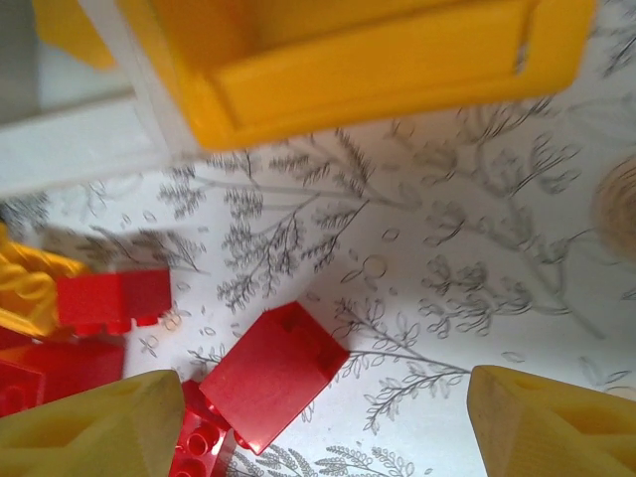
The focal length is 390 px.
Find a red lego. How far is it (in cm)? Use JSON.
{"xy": [273, 373], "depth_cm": 12.8}
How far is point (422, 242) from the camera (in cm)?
14.8
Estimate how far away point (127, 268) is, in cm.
18.3
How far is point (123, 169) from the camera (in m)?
0.15
